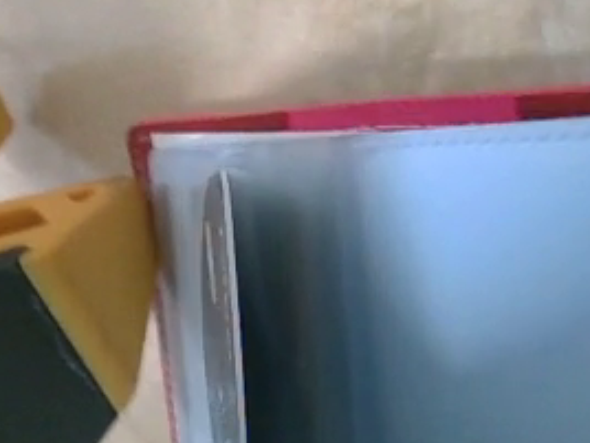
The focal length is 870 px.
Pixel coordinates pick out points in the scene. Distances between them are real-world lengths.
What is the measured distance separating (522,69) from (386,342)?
0.109ft

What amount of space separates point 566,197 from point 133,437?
167 millimetres

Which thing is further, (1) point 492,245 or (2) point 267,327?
(2) point 267,327

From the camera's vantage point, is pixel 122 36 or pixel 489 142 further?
pixel 122 36

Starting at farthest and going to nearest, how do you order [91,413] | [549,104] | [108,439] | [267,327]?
[108,439] → [91,413] → [267,327] → [549,104]

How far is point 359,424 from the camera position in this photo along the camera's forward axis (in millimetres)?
105

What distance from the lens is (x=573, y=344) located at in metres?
0.078

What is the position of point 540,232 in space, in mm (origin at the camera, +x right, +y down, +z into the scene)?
(22, 1, 78)

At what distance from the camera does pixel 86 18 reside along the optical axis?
18.5cm

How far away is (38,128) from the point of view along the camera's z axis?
0.769 ft

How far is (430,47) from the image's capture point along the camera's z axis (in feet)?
0.317

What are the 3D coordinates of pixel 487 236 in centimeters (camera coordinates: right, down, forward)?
(1.8, 0.1, 8.3)

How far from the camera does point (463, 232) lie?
0.086 m

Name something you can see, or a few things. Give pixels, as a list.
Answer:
- thin pale leaf [223,347]

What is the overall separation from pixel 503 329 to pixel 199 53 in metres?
0.080

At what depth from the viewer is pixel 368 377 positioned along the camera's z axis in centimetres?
10.2

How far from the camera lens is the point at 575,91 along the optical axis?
7.9cm

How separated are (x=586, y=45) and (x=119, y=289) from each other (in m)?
0.094
